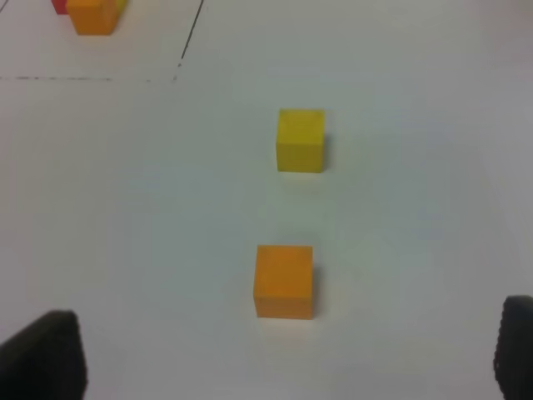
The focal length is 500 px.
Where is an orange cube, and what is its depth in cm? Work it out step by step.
Position in the image: (284, 281)
Opposite edges: (283, 245), (283, 317)
Apparent span = 317 - 245 = 72 px
Real span ≈ 5.2 cm
Depth = focal length × real span / apparent span = 500 × 5.2 / 72 = 36.1 cm
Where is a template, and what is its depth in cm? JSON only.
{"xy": [92, 16], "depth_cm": 56.8}
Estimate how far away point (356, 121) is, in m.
0.485
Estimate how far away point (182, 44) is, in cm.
57.6
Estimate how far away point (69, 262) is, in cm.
41.1
